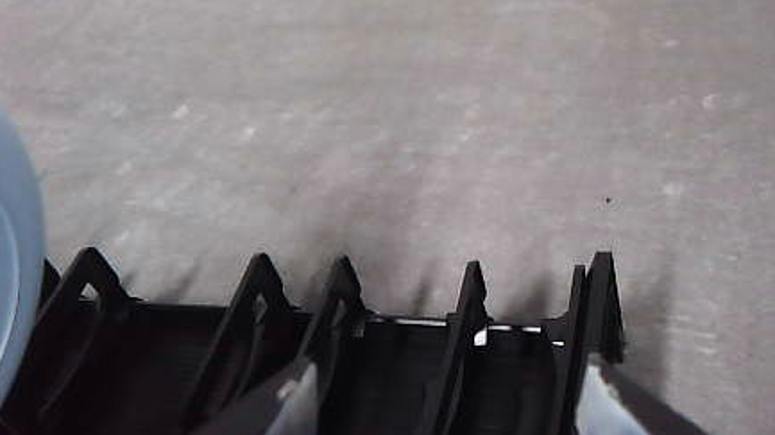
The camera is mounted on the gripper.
what sideways move puts the gripper in line with the rack @ [401, 403]?
Answer: left 2.5 centimeters
What forward advance puts the fingertips level with the rack @ [401, 403]?
Answer: 24.9 centimeters
